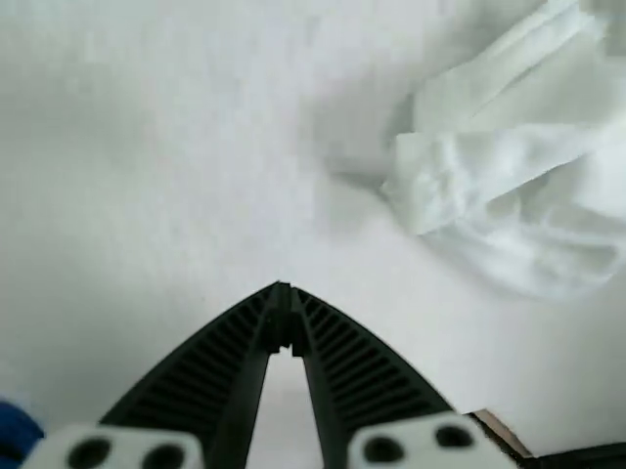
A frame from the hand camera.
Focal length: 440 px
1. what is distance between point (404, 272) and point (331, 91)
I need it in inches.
3.6 in
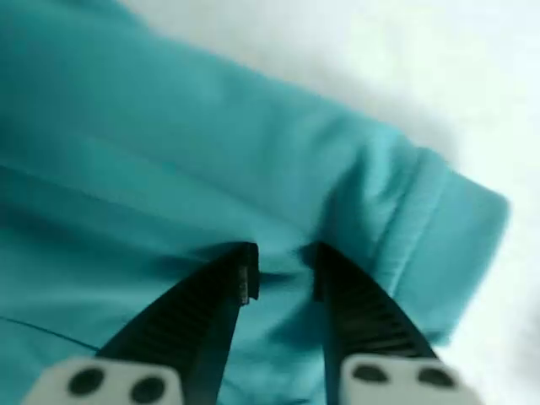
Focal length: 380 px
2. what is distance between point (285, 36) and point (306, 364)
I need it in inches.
4.3 in
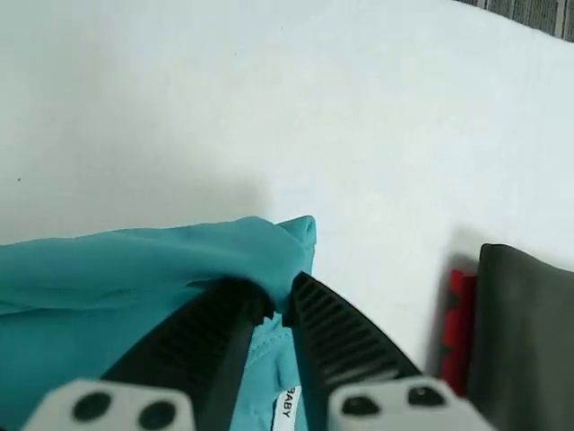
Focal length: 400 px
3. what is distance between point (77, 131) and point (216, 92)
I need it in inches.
2.7 in
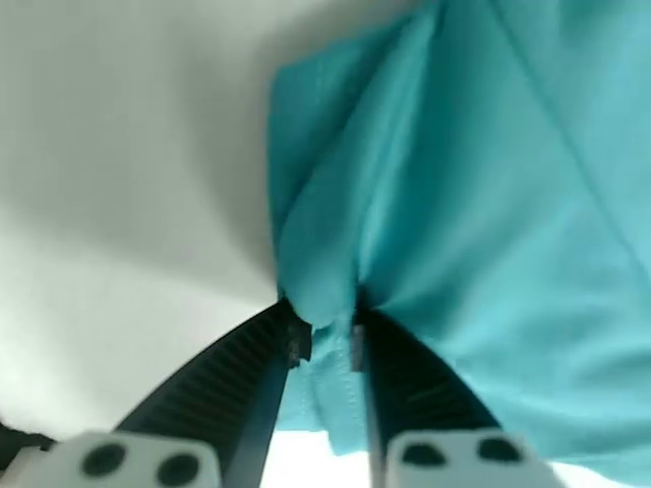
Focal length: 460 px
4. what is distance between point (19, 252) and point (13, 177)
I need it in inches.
0.9 in
